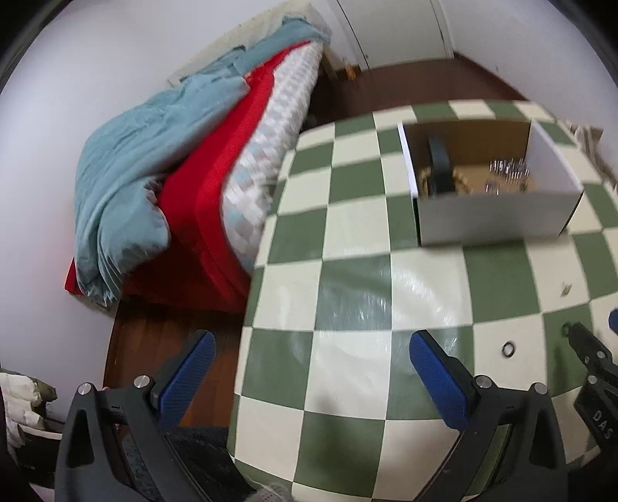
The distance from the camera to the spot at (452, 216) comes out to 17 cm.
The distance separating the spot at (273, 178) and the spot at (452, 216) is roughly 34 cm.
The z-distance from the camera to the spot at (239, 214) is 36 cm.
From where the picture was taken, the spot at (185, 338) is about 89 cm away.
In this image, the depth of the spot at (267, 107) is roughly 55 cm.
